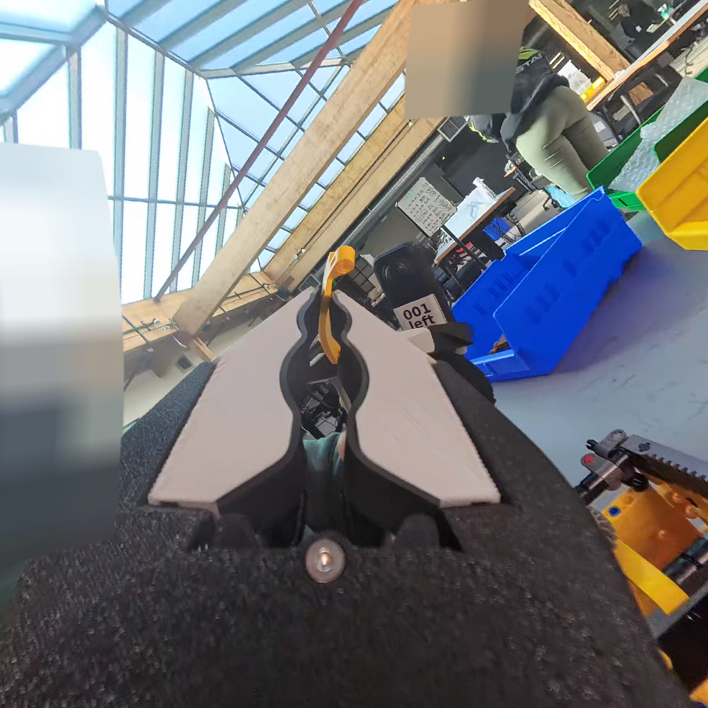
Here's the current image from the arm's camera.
[request] What's the camera's distance to the grey table near (643, 339)?
A: 0.38m
B: 0.79m
[reply] A
[request] Find the distance between pixel (451, 248) and the camera.
A: 5.80m
B: 2.78m
[reply] B
[request] Please tell me the depth of pixel (551, 81) as seen from the camera.
A: 1.50m
B: 2.40m
[reply] A
[request] Where along the depth axis is pixel (493, 202), counting from the camera?
A: 2.70m
B: 1.28m
[reply] A
[request] pixel (565, 72) or pixel (604, 366) nearer to camera
A: pixel (604, 366)
B: pixel (565, 72)
[reply] A
[request] How far away from the viewer does pixel (637, 318) sit?
A: 0.41m
B: 0.21m
C: 0.81m
D: 0.11m
[reply] A
[request] Depth reading at pixel (28, 70)?
A: 12.11m
B: 23.01m
C: 3.36m
D: 6.38m
[reply] C
